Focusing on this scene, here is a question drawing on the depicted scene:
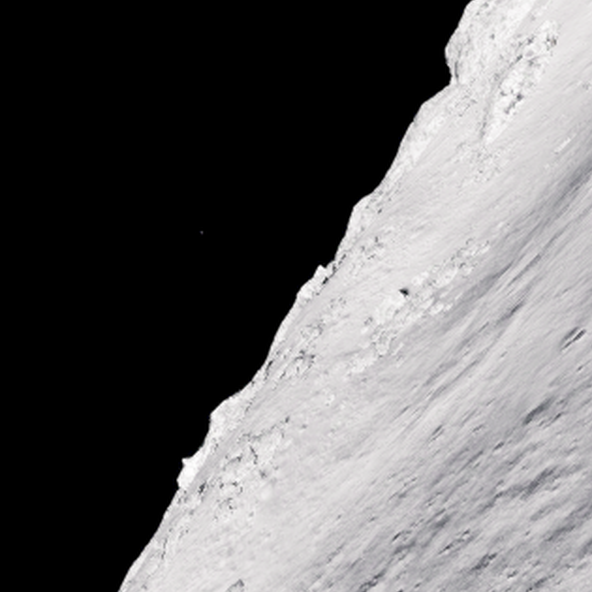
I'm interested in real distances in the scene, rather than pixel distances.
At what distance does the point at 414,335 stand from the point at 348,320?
11060 millimetres

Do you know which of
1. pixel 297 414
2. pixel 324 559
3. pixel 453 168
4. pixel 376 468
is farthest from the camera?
pixel 453 168

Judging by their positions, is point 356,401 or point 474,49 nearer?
point 356,401

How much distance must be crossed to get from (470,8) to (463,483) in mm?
65560

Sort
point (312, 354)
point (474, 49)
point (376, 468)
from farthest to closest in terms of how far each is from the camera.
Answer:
1. point (474, 49)
2. point (312, 354)
3. point (376, 468)

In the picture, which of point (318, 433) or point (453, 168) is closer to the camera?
point (318, 433)

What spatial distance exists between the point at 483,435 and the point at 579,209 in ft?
39.8

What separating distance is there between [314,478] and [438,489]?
13.8 metres

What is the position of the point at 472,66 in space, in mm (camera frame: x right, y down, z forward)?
(18156, -22841, 63870)

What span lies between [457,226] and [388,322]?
29.1ft

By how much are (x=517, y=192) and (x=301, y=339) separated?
1980 cm

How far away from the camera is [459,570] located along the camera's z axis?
13.0 metres

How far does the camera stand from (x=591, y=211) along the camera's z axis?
22997 mm

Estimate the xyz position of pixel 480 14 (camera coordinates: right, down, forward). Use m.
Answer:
(19.83, -29.50, 67.52)

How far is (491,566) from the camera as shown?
470 inches

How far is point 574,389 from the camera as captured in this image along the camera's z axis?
14.2 metres

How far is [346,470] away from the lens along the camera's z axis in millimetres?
27928

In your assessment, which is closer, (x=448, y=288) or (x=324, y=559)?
(x=324, y=559)

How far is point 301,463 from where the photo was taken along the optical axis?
32.7 m

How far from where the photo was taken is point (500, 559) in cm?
1184

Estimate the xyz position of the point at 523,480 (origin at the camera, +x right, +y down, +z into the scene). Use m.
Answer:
(5.25, 4.28, 13.31)

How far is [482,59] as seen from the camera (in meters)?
62.8

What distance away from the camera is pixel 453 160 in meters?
51.0
